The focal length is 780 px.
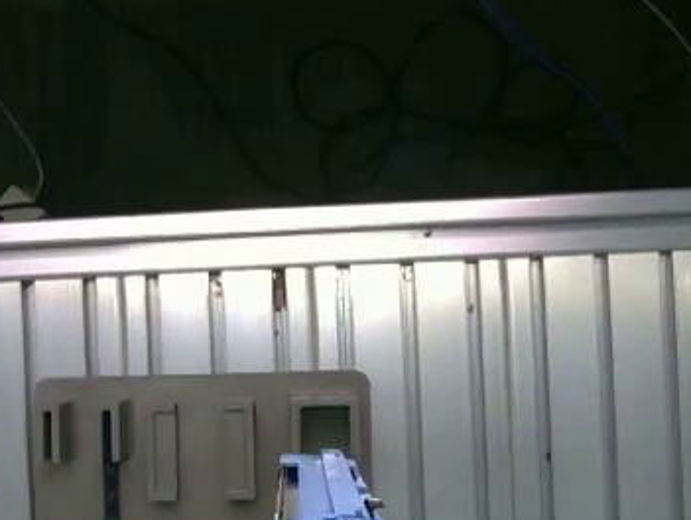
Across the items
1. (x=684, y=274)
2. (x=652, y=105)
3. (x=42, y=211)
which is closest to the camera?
(x=684, y=274)

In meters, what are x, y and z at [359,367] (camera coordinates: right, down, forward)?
(0.008, 0.067, 0.486)

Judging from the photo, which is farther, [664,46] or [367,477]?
[664,46]

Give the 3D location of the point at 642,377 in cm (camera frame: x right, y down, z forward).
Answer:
(18.4, 7.3, 49.4)

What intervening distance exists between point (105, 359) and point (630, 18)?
1205 mm

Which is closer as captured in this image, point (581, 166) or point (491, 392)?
point (491, 392)

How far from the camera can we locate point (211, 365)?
1.583 ft

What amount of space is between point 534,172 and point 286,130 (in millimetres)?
425

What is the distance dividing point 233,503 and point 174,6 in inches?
43.30

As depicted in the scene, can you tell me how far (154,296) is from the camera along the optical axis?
49.0 centimetres

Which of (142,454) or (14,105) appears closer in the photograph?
(142,454)

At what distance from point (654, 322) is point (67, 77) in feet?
3.761

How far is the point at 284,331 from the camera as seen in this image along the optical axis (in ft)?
1.611

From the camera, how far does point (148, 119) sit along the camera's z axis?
135.1cm

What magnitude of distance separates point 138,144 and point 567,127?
2.393ft

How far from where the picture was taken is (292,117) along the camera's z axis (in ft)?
4.456

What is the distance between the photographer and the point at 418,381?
0.488 meters

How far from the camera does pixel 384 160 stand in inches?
53.44

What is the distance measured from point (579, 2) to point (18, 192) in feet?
3.320

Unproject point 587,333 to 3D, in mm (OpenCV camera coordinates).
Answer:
(150, 47, 496)

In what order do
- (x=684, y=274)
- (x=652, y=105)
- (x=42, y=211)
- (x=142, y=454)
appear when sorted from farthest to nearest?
(x=652, y=105), (x=42, y=211), (x=684, y=274), (x=142, y=454)

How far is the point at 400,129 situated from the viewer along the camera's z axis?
1363 mm

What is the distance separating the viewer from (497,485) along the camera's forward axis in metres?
0.482
